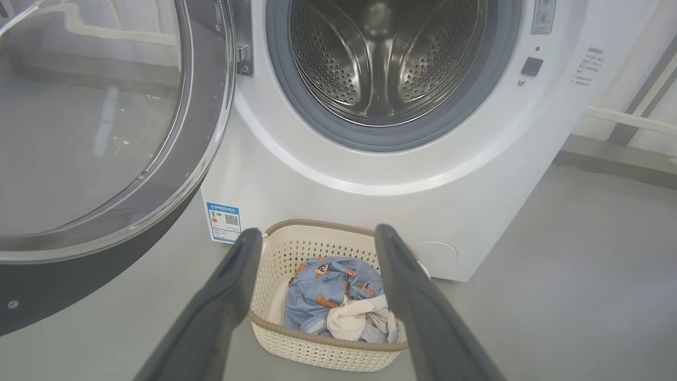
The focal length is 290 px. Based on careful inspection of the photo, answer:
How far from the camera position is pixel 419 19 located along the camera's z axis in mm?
387

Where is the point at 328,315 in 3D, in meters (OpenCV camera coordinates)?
(-0.016, 0.196, 0.454)

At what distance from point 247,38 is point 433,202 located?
0.378 m

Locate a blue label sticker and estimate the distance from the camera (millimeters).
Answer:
[223, 221], 563 millimeters

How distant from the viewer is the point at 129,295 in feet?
1.659

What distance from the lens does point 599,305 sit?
0.653 metres

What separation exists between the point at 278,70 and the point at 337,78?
9.1 cm

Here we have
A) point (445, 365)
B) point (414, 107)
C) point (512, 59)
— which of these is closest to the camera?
point (445, 365)

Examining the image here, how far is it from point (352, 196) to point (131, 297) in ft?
1.443

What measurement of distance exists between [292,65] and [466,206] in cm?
36.0

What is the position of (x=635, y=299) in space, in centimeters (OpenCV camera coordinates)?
(69.8, 25.6, 68.0)

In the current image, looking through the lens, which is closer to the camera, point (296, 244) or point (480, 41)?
point (480, 41)

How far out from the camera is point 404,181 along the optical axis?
0.493 metres

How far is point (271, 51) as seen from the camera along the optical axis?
379 millimetres

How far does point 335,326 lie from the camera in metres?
0.444

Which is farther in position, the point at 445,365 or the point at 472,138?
the point at 472,138

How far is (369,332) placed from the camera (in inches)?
18.48

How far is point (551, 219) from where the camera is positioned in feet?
2.935
